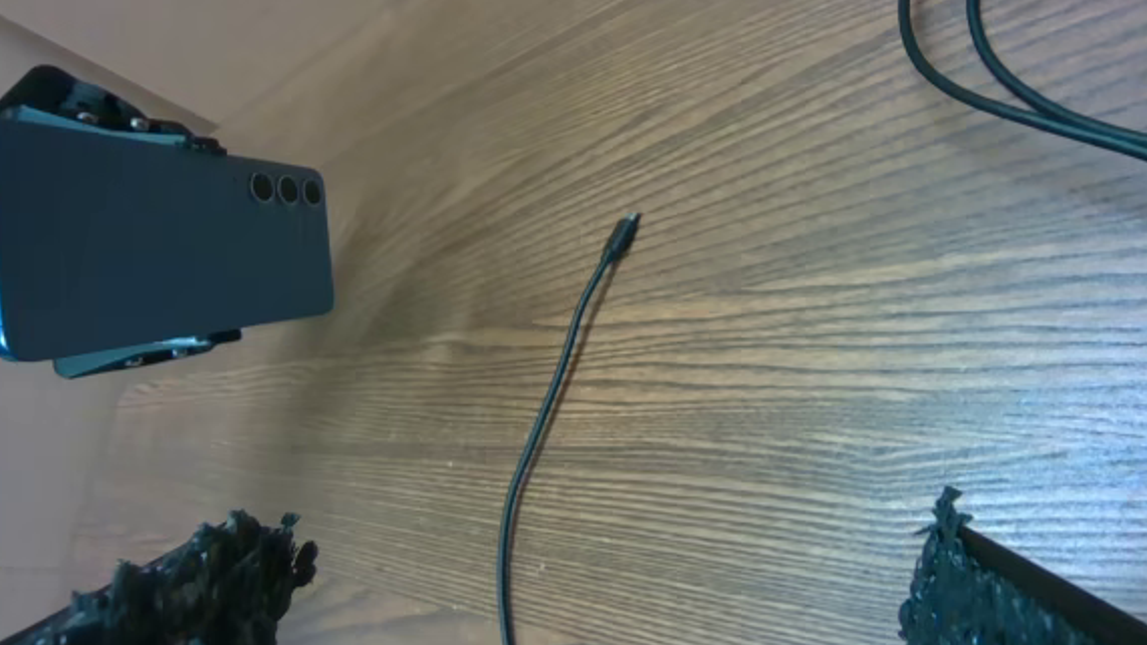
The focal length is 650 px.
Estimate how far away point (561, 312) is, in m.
0.373
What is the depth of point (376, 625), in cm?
39.5
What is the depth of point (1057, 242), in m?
0.228
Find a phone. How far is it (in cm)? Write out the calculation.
Location: (151, 240)
Opposite edges: (143, 138), (157, 341)
Size in the image = sqrt((157 - 143)^2 + (341 - 138)^2) = 203 px
Physical size ≈ 7.9 cm
Distance = focal length * physical size / size in the image = 650 * 7.9 / 203 = 25.3 cm
